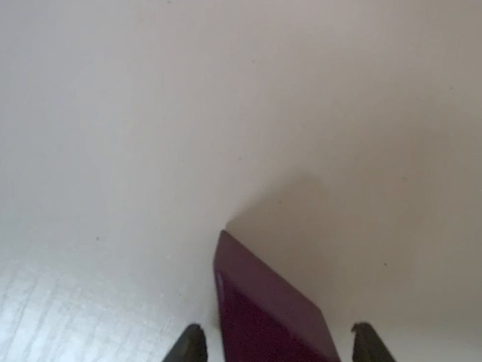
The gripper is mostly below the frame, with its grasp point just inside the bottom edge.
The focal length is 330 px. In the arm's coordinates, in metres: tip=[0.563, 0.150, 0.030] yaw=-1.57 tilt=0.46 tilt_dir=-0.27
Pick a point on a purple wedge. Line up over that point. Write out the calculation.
Purple wedge: at (270, 352)
Spot straight below the gripper: (275, 346)
Offset right in the image: about -0.004 m
Offset up in the image: about 0.010 m
Image right, in the arm's axes = (cos(yaw), sin(yaw)) = (cos(-1.57), sin(-1.57)) = (0.001, -1.000)
Image up, in the arm's axes = (-sin(yaw), cos(yaw)) = (1.000, 0.001)
Move = offset right * image right + offset up * image up = -0.004 * (0.001, -1.000) + 0.010 * (1.000, 0.001) = (0.010, 0.004) m
Target = tip + move = (0.563, 0.150) + (0.010, 0.004) = (0.573, 0.154) m
Distance to move = sqrt(0.010^2 + 0.004^2) = 0.011 m
Lined up already (within 0.02 m)? 0.011 < 0.02, so yes
